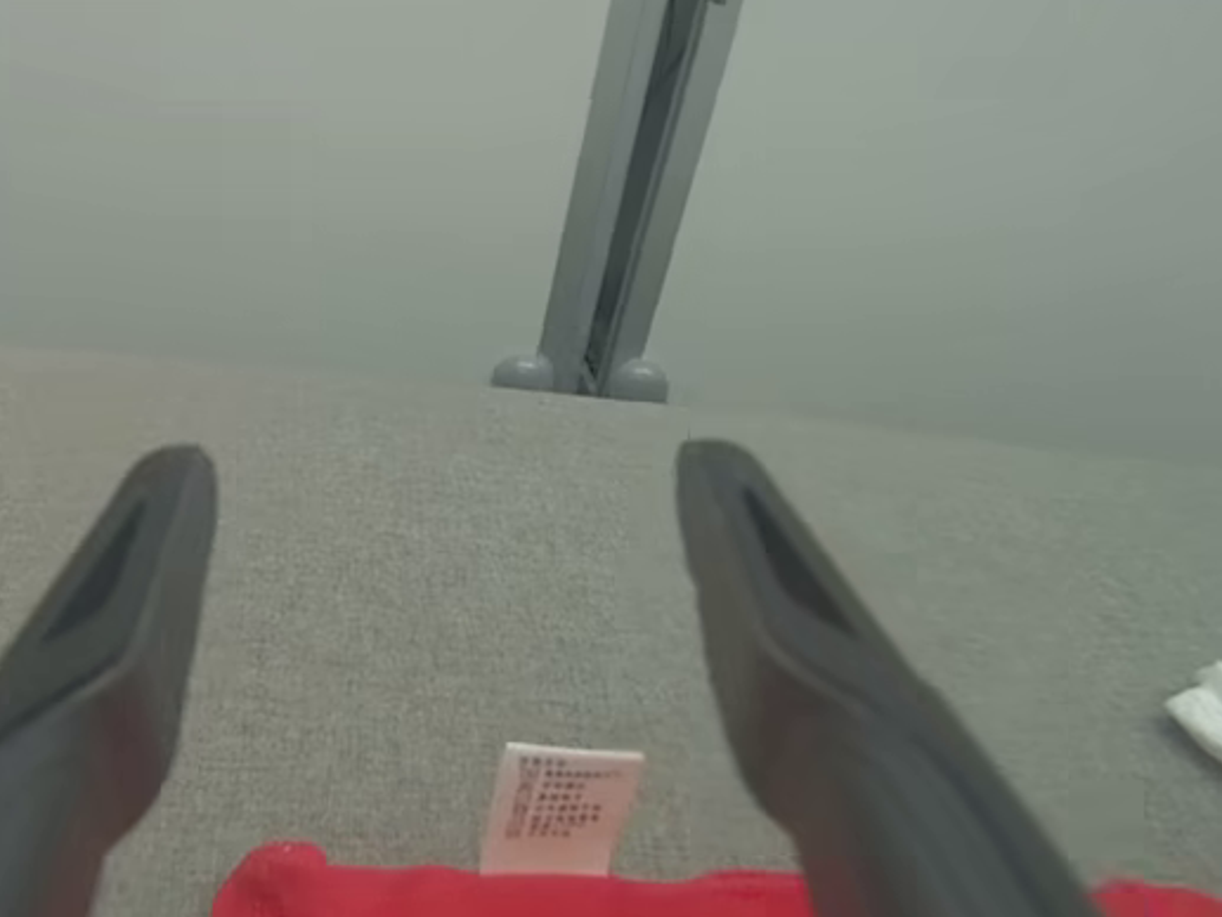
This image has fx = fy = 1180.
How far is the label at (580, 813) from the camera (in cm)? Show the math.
Physical size ≈ 2.7 cm
Edge pixels: (491, 807), (630, 817)
Size in the image = √((630 - 491)² + (817 - 807)²) = 139 px
Distance = focal length × physical size / size in the image = 1180 × 2.7 / 139 = 22.9 cm
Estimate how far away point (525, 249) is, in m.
0.710
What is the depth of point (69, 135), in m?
0.663
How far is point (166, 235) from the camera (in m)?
0.693
